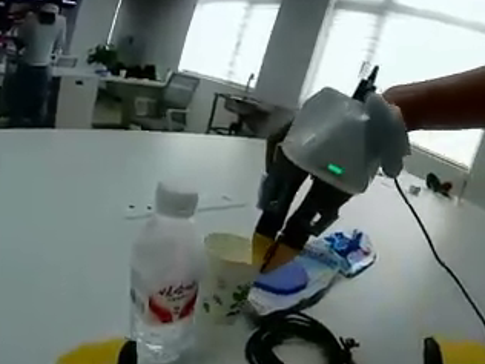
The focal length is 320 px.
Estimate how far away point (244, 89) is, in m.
3.56
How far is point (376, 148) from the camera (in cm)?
21.8
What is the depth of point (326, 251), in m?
0.55
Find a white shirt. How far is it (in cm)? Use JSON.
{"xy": [42, 39], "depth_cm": 177.8}
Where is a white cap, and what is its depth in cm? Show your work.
Position in the image: (174, 200)
Opposite edges: (156, 197), (197, 205)
Size in pixels = √((197 - 156)² + (205 - 197)²) = 42 px
Physical size ≈ 3.1 cm
Depth = focal length · physical size / size in pixels = 320 · 3.1 / 42 = 23.6 cm
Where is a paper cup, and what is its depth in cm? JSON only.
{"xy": [229, 277], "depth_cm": 30.0}
